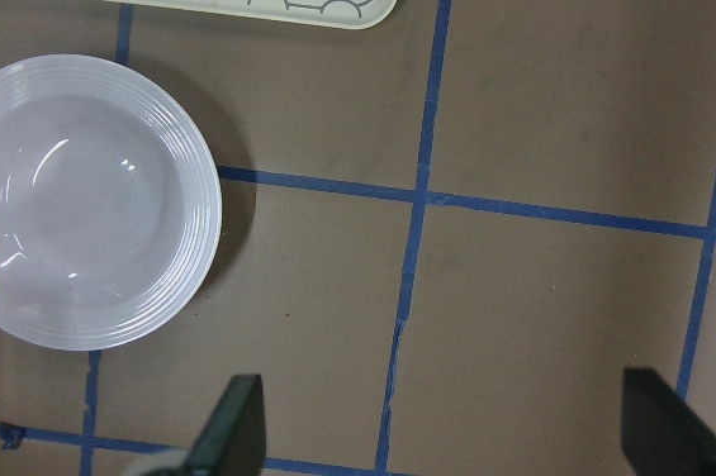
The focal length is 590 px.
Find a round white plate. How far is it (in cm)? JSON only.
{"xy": [104, 190], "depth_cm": 46.3}
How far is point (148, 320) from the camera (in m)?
0.452
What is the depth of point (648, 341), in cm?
48.4
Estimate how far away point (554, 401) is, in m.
0.489
